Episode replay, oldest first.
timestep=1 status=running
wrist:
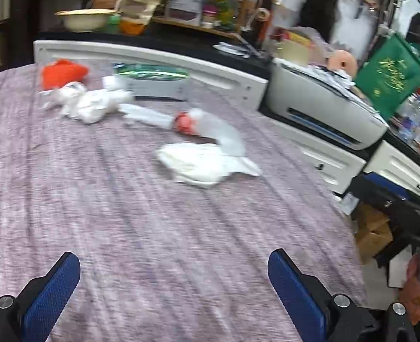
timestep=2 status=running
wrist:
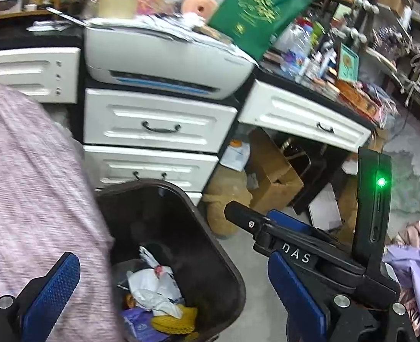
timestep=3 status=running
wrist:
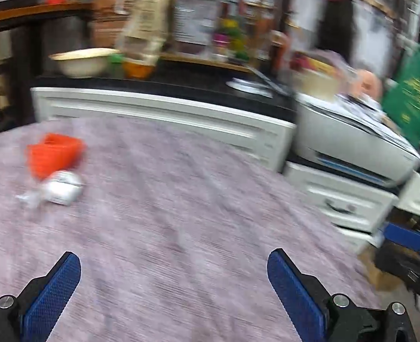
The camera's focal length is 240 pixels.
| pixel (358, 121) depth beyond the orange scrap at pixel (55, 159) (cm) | 21.7 |
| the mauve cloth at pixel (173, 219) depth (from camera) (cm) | 25.5 |
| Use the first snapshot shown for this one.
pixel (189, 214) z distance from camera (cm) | 21.0 |
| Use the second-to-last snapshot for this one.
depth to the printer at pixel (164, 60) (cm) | 48.6 |
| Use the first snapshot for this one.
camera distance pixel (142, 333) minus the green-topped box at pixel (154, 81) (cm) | -20.8 |
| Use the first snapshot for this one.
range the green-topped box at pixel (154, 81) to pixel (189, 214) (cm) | 22.0 |
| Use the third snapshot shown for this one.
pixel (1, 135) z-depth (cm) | 33.6 |
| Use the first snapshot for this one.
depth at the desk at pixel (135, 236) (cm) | 17.8 |
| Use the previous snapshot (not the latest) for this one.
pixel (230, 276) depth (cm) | 36.6 |
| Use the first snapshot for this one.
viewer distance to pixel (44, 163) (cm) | 20.2 |
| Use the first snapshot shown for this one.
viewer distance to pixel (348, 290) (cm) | 19.1 |
